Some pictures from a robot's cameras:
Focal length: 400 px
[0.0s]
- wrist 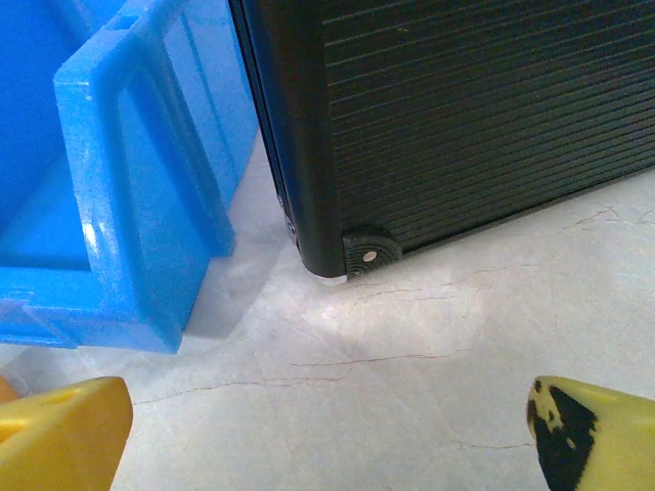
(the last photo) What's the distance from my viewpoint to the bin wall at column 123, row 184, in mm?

114

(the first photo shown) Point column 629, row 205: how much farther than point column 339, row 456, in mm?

56

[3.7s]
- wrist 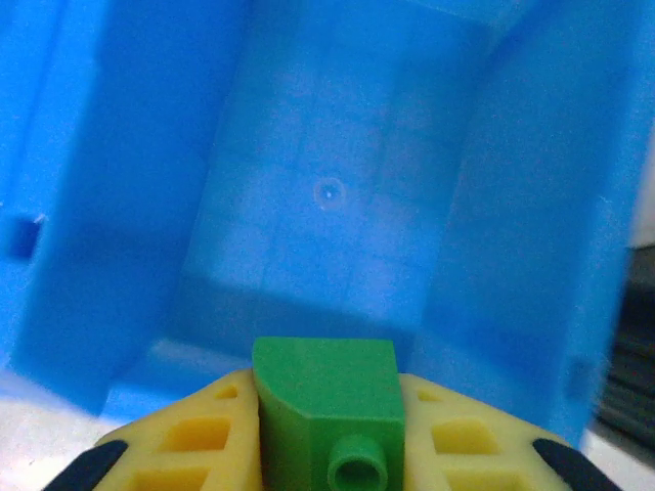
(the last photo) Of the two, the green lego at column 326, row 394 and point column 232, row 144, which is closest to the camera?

green lego at column 326, row 394

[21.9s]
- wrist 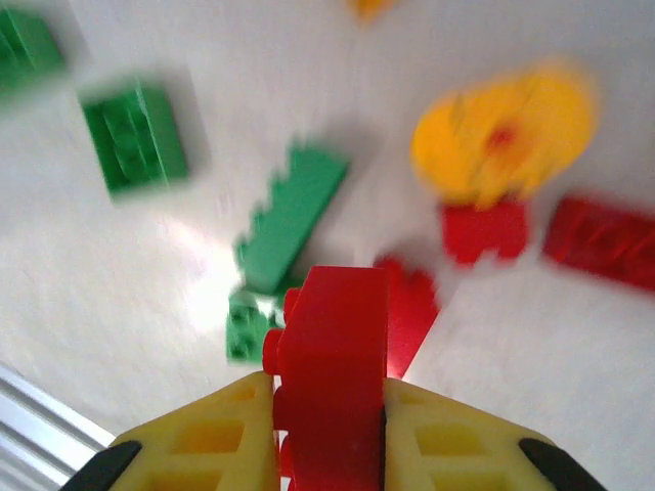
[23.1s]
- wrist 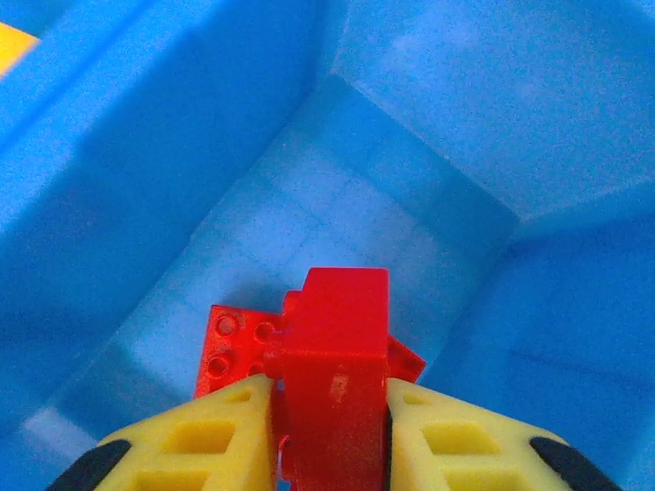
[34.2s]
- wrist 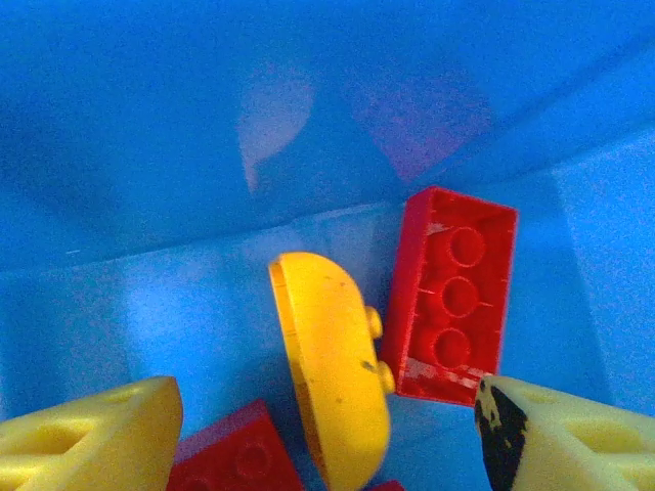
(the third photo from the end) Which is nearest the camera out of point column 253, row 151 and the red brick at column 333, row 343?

red brick at column 333, row 343

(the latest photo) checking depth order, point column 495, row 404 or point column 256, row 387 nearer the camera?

point column 495, row 404

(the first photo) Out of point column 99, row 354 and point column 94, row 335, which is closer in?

point column 94, row 335

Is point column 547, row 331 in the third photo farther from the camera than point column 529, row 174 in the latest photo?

yes

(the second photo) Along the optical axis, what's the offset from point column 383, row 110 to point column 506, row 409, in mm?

-81

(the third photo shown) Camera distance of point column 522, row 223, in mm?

151

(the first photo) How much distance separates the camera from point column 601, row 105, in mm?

143

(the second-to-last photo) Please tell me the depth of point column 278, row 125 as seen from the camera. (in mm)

190

